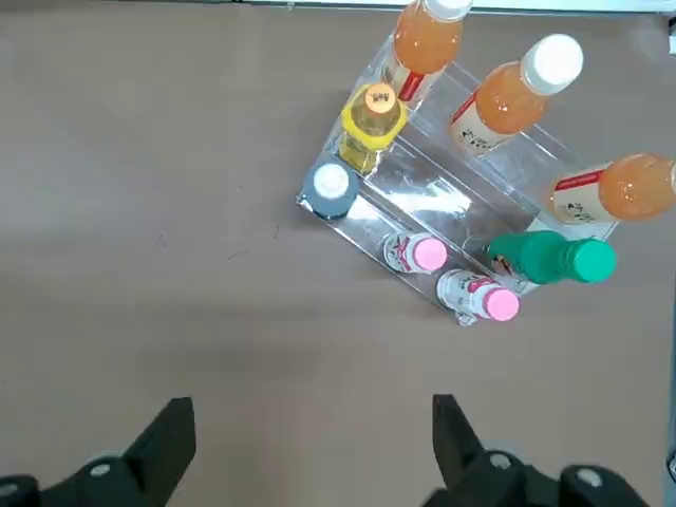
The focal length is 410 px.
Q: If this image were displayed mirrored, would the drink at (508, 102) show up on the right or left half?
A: left
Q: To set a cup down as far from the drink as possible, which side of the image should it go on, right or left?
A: left
